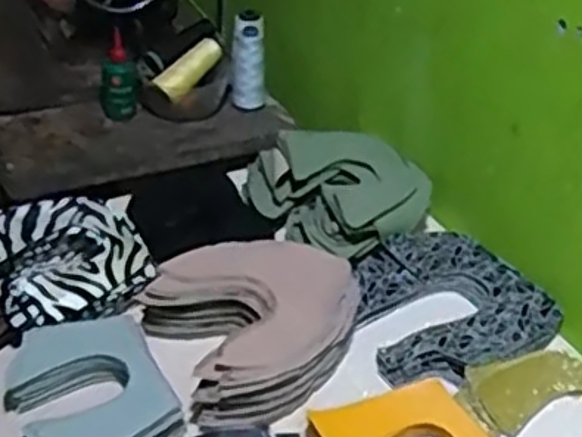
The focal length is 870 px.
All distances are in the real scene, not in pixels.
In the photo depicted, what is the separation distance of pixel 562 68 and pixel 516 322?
242mm

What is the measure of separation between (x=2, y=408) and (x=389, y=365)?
33.2cm

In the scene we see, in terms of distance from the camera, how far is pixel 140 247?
0.876 meters

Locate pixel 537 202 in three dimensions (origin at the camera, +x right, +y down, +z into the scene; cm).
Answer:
(24.0, -1.6, 83.6)

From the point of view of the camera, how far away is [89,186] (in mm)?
1039

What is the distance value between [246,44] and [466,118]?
0.348m

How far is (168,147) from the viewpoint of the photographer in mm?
1136

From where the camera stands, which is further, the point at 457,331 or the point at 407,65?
the point at 407,65

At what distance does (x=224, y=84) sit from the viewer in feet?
3.799

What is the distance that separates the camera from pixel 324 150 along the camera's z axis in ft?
3.130

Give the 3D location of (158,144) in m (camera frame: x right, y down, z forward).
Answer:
(-0.171, -0.095, 1.134)

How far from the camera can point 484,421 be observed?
29.35 inches

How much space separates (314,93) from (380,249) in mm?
314

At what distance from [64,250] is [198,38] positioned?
1.301 ft

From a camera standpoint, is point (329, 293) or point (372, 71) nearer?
point (329, 293)

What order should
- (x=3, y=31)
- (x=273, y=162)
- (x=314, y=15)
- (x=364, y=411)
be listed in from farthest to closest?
(x=3, y=31) > (x=314, y=15) > (x=273, y=162) > (x=364, y=411)

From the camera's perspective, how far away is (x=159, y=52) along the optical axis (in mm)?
1126

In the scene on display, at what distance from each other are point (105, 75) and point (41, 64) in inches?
5.01

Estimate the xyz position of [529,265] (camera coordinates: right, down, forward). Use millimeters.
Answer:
(242, 48, 872)

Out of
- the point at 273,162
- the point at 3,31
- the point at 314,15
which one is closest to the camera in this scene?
the point at 273,162

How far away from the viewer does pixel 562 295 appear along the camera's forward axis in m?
0.840

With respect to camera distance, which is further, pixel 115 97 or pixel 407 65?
pixel 115 97

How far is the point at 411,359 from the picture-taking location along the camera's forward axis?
0.791m
